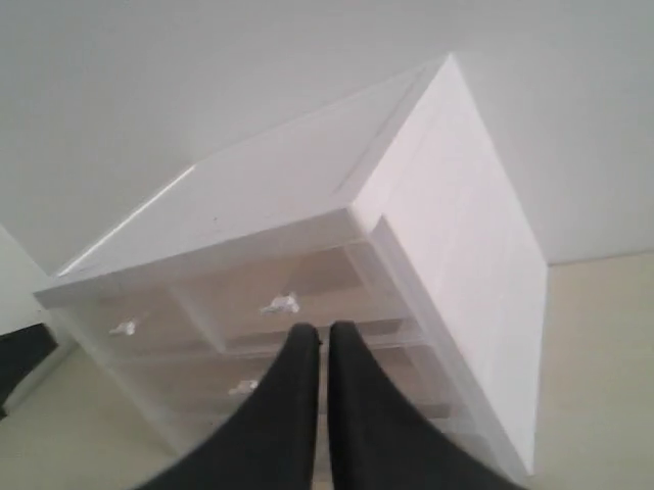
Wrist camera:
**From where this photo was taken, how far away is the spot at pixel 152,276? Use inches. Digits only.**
14.0

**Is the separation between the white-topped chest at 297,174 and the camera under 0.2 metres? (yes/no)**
No.

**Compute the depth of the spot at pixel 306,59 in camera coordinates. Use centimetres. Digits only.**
47.7

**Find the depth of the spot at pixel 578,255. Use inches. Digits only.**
19.3

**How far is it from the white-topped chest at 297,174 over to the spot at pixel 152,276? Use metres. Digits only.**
0.125

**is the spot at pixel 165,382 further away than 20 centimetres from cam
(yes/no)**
Yes.

